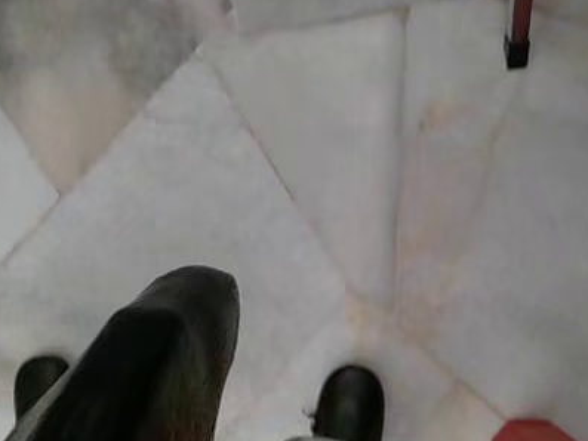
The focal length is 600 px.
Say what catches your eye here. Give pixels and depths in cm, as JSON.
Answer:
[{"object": "floor", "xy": [316, 129], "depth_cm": 68.5}]

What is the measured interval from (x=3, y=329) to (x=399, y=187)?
48.6cm

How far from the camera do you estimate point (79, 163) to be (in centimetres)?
72.8

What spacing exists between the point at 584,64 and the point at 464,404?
401mm

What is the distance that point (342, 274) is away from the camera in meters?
0.663

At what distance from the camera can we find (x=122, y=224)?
0.711 meters

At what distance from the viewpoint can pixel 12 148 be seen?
2.444ft

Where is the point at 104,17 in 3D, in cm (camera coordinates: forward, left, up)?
(74.2, 22.7, 24.5)

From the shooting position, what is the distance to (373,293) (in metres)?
0.656

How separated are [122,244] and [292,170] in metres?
0.215

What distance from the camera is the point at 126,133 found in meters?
0.722

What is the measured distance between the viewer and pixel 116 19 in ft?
2.425

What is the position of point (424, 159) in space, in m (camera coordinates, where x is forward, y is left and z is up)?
(0.661, -0.147, 0.069)

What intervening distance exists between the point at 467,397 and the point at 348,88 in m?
0.368

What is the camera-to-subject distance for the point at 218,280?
99 millimetres
